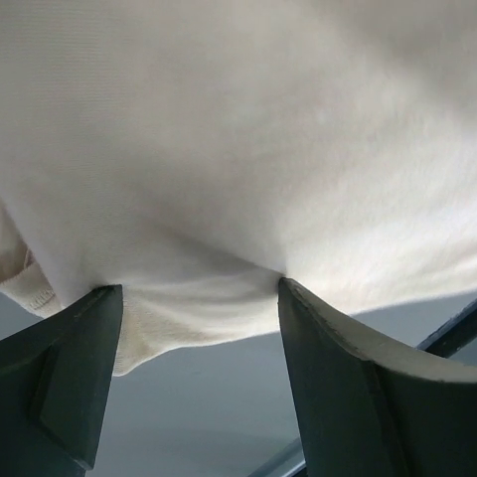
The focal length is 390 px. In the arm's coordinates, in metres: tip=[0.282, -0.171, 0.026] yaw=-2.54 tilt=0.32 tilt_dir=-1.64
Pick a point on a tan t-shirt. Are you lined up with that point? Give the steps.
Tan t-shirt: pixel (189, 153)
Spot straight below the gripper: (198, 289)
Error right in the picture ≈ -0.003 m
Error up in the picture ≈ 0.059 m
Picture right, in the arm's axes = (cos(yaw), sin(yaw)) = (cos(-2.54), sin(-2.54)) = (-0.824, -0.566)
Picture up, in the arm's axes = (-sin(yaw), cos(yaw)) = (0.566, -0.824)
Move = error right * picture right + error up * picture up = -0.003 * (-0.824, -0.566) + 0.059 * (0.566, -0.824) = (0.036, -0.047) m
Goal = tip + move = (0.282, -0.171) + (0.036, -0.047) = (0.318, -0.218) m
Distance to move = sqrt(0.036^2 + (-0.047)^2) = 0.059 m
Lined up (within 0.02 m)? 0.059 >= 0.02, so no
